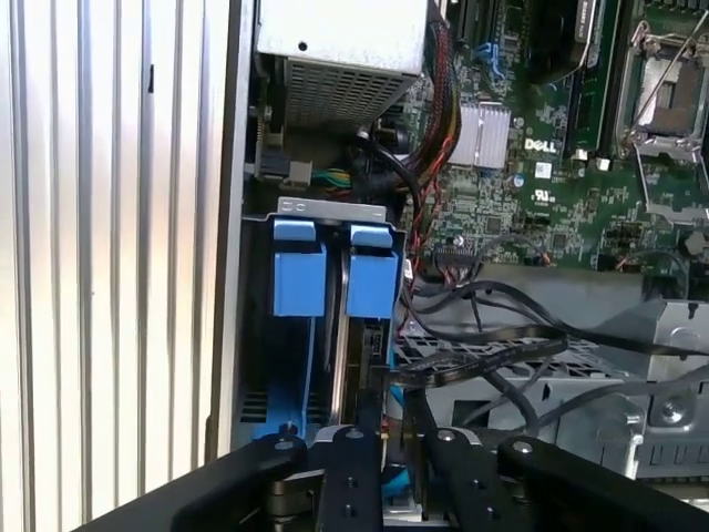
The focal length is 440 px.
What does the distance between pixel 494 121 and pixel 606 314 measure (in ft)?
0.64

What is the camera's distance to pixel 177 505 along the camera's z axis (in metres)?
0.08

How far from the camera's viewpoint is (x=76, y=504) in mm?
322

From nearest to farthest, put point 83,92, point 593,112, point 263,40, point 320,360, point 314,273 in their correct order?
point 263,40
point 314,273
point 320,360
point 83,92
point 593,112

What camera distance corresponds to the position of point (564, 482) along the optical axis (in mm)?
85

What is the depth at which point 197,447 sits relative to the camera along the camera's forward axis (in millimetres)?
333

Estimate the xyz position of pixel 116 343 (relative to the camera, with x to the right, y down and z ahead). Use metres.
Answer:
(-0.171, 0.051, 0.314)

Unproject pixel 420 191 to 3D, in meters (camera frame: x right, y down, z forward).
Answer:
(0.037, -0.045, 0.244)

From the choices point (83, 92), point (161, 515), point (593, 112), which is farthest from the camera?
point (593, 112)

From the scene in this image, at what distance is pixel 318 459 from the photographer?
0.10 m

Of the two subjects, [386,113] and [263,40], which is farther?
[386,113]

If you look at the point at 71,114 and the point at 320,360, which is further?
the point at 71,114

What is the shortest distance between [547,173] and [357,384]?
0.24m

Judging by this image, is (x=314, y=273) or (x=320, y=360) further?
(x=320, y=360)

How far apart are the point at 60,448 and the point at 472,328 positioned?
1.054 ft

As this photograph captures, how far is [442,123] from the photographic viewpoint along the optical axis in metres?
0.25

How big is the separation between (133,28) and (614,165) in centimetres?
36.7

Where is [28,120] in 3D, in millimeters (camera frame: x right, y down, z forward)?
(-214, -100, 285)

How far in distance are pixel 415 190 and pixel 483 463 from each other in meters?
0.17

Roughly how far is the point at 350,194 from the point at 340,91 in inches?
2.85

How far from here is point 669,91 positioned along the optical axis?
342 millimetres

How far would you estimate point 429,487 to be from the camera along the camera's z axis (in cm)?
9.6

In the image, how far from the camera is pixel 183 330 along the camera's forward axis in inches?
12.70
